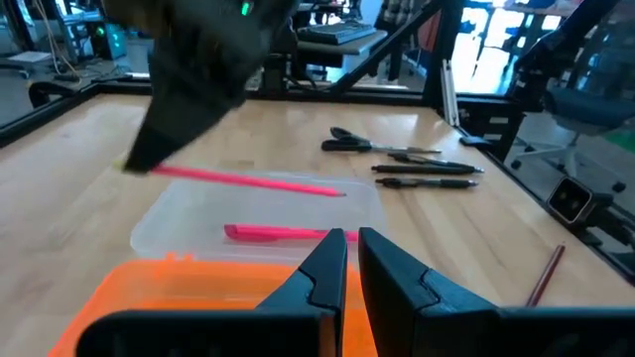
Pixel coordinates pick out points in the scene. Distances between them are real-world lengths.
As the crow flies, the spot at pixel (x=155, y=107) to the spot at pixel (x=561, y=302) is 0.353 metres.
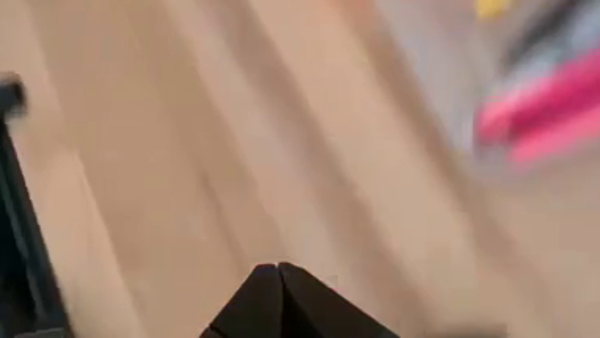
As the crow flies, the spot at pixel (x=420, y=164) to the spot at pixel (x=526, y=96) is 0.056 metres.
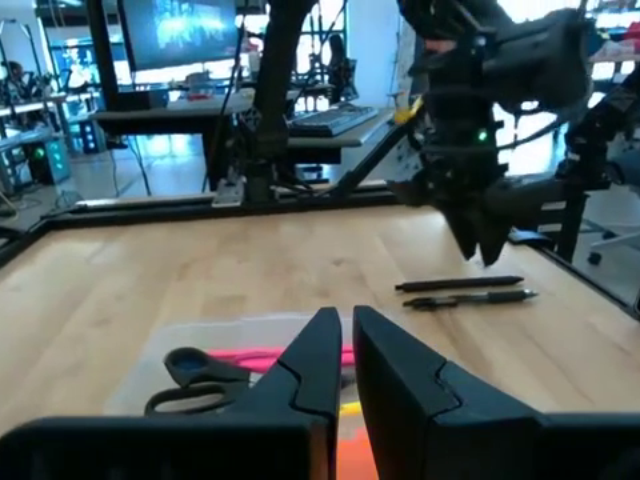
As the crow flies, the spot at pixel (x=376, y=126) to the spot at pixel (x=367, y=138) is 0.163 metres.
